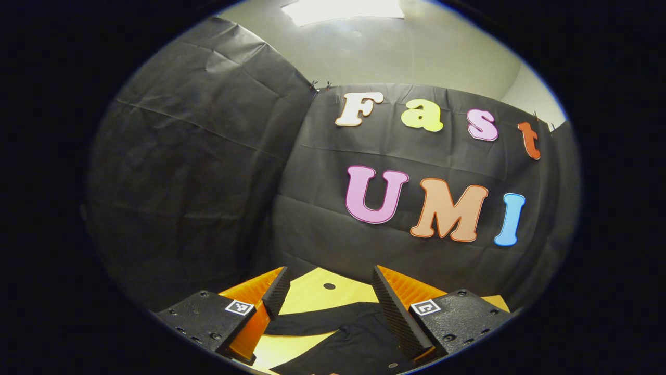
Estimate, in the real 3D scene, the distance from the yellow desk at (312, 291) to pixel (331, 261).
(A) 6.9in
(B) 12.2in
B
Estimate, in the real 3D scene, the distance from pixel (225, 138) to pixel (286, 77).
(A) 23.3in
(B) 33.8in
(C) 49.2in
A
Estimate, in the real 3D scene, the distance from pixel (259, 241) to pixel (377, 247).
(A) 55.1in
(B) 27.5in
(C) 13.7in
B
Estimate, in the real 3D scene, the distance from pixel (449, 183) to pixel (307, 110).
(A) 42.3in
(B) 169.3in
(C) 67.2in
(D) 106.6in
A
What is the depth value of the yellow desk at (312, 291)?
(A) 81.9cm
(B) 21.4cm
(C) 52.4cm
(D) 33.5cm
C
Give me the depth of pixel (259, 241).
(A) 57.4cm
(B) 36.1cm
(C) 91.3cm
C
